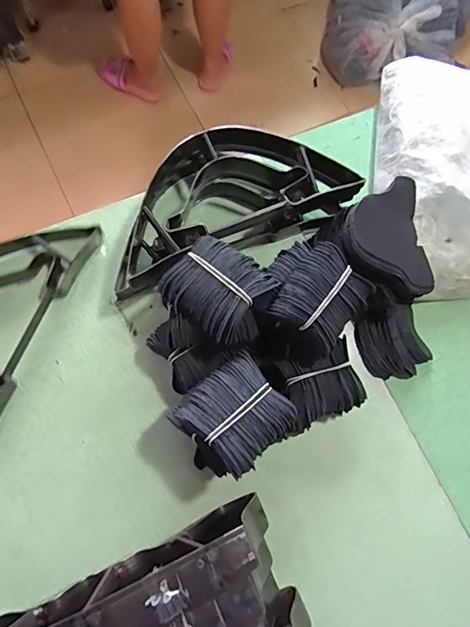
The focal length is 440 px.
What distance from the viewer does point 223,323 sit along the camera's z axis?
1.296 feet

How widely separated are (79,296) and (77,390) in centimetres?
10.8

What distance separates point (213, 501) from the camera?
1.522ft

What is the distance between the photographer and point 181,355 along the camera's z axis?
44.5 cm

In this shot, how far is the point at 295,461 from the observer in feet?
1.598

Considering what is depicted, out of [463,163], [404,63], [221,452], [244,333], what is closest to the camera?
[221,452]

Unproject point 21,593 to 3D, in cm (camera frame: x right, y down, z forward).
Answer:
(-20.9, 27.4, 43.0)

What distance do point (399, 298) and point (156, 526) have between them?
35.4cm

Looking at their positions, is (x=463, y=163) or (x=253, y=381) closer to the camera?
(x=253, y=381)

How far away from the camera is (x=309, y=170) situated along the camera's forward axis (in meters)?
0.479

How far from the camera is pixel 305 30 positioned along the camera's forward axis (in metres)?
1.570

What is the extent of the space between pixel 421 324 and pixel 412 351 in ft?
0.159

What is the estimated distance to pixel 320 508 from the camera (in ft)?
1.564

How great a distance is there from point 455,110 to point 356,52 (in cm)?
99.0

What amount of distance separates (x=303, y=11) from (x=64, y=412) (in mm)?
1694

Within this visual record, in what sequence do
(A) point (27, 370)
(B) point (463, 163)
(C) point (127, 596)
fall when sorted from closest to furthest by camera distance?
1. (C) point (127, 596)
2. (A) point (27, 370)
3. (B) point (463, 163)

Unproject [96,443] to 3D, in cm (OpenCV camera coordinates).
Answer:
(-14.8, 13.9, 47.3)

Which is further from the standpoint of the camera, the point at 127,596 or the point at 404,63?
the point at 404,63

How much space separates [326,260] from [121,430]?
0.923ft

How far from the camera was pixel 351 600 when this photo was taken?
1.505 feet

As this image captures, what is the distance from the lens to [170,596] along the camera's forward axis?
0.321m

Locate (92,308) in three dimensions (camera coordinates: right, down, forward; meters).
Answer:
(-0.165, -0.006, 0.509)

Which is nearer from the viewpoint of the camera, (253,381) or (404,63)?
(253,381)
